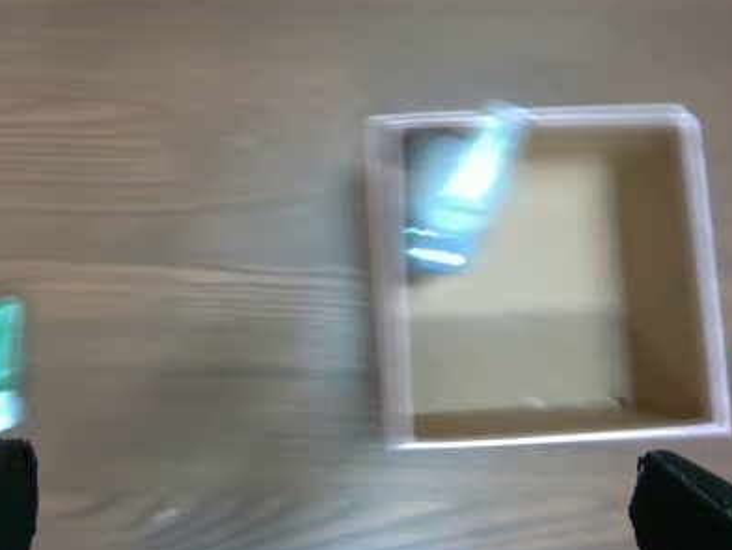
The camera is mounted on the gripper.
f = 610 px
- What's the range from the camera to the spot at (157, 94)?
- About 16.9 inches
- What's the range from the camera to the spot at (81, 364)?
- About 16.2 inches
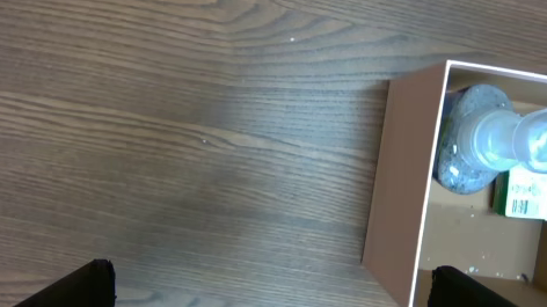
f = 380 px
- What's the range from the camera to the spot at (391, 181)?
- About 12.8 inches
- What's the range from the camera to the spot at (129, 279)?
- About 13.8 inches
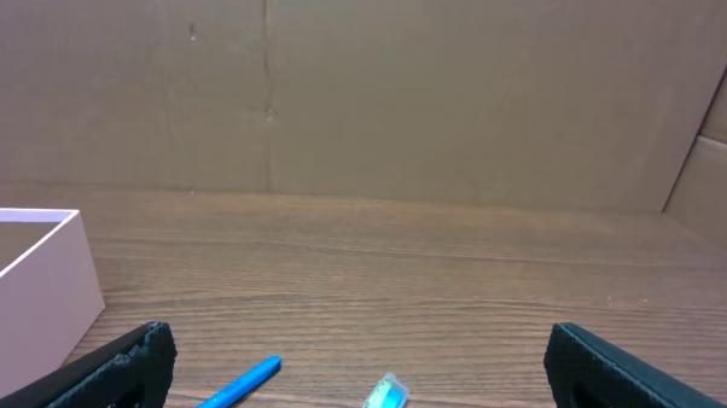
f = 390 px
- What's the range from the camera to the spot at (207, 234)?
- About 19.7 inches
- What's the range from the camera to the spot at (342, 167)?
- About 24.5 inches
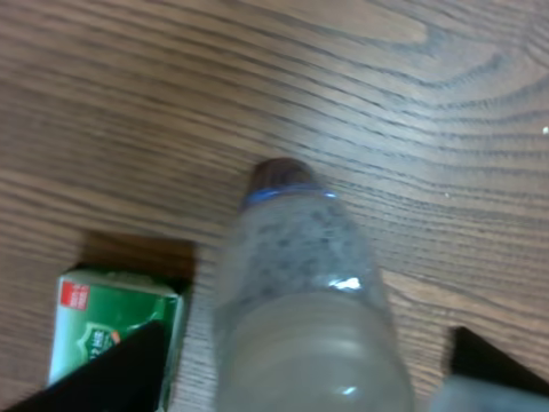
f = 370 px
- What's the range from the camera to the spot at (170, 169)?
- About 7.3 inches
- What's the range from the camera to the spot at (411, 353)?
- About 7.9 inches
